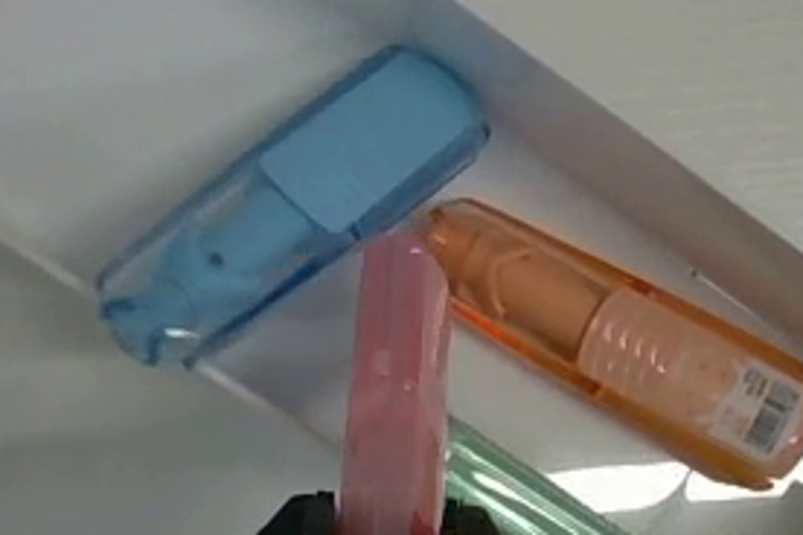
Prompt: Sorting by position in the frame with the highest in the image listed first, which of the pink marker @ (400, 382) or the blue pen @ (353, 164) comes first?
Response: the blue pen

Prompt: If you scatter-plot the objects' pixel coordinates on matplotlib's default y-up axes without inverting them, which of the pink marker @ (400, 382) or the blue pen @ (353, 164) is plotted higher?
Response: the pink marker

